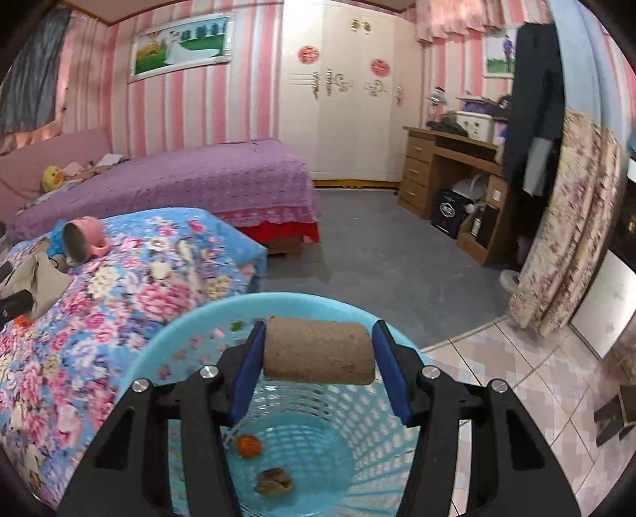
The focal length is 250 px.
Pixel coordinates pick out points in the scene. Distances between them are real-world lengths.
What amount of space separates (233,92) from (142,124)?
46.58 inches

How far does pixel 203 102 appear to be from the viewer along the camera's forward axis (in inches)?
84.70

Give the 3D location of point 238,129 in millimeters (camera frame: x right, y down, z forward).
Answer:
(-935, -1531, 2448)

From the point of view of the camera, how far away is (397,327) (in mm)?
870

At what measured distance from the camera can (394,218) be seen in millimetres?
1825

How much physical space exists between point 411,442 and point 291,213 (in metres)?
0.974

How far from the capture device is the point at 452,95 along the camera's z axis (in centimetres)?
155.3

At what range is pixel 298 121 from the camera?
2.044 m

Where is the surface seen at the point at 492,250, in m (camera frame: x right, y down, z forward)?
(1.053, -0.066, 1.216)

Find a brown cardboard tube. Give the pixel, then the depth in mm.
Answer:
(319, 351), 109 mm

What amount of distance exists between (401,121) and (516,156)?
1756mm

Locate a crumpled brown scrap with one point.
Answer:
[273, 482]

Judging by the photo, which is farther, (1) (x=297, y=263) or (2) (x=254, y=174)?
(1) (x=297, y=263)

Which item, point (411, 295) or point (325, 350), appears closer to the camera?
point (325, 350)

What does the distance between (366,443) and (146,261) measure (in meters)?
0.371

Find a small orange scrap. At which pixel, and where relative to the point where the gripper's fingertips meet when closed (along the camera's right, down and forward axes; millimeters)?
(249, 446), offset (-98, 224, 134)

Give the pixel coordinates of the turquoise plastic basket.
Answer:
(187,338)

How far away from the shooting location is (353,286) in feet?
3.544

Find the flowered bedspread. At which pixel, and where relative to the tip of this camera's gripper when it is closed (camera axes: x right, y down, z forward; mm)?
(131, 286), offset (-223, -6, 98)

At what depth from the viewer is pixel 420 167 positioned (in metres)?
1.765

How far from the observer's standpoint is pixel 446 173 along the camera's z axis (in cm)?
165.1
